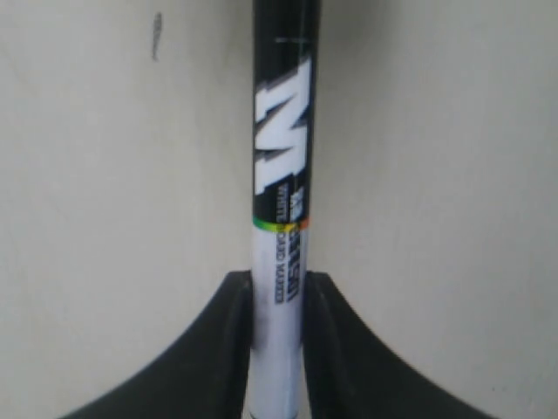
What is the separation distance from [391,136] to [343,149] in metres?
0.02

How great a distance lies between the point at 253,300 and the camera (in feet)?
0.34

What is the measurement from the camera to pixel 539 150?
0.14m

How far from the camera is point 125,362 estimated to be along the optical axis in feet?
0.61

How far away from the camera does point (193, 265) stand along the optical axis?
0.538ft

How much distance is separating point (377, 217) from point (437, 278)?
0.04 m

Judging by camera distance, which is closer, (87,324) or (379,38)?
(379,38)

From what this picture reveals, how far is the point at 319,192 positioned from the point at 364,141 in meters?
0.02

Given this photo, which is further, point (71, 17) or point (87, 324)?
point (87, 324)

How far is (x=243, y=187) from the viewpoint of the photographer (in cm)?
15.0

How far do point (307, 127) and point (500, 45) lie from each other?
0.08m

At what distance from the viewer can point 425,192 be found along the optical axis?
151 millimetres

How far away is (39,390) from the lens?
0.630 feet

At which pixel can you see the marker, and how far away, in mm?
(281, 175), 89 mm

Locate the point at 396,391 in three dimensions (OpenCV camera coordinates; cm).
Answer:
(1.8, 3.1, 6.6)

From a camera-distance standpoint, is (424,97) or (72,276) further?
(72,276)

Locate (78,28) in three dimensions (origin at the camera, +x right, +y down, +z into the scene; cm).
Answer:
(-5.9, -4.8, 12.7)

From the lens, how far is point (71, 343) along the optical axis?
180 millimetres
